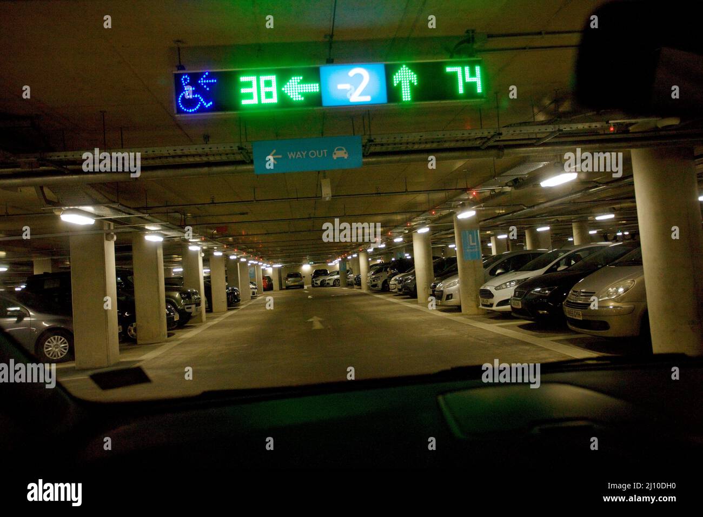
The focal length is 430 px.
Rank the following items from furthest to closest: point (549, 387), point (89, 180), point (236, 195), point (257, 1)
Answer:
point (236, 195) > point (89, 180) > point (257, 1) > point (549, 387)

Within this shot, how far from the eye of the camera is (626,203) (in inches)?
623

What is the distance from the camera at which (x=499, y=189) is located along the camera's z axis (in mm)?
12414

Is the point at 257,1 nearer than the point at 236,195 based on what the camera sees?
Yes

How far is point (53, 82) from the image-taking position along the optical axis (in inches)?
206

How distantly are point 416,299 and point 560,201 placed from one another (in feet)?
35.0

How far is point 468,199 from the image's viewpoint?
13398 mm

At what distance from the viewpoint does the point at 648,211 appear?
698 cm

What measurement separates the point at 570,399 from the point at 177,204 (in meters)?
12.1

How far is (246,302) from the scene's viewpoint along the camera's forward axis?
32.2 meters

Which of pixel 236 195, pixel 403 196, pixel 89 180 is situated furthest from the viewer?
pixel 403 196

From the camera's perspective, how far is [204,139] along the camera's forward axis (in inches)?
300

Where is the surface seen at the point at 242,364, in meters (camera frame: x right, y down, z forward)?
(-2.02, 1.96, 8.03)

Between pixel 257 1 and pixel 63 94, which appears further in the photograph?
pixel 63 94

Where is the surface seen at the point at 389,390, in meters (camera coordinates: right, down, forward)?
(0.27, 0.96, 3.16)

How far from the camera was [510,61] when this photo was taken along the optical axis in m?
5.66

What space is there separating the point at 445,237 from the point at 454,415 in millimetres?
27304

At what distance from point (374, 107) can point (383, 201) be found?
428 inches

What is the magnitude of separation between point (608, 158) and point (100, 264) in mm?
11557

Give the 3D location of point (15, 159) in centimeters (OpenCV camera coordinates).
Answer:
(-465, -137, 599)

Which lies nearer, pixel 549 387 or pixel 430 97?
pixel 549 387

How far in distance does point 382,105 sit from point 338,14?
1005 millimetres

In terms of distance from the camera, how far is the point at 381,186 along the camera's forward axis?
41.2 feet
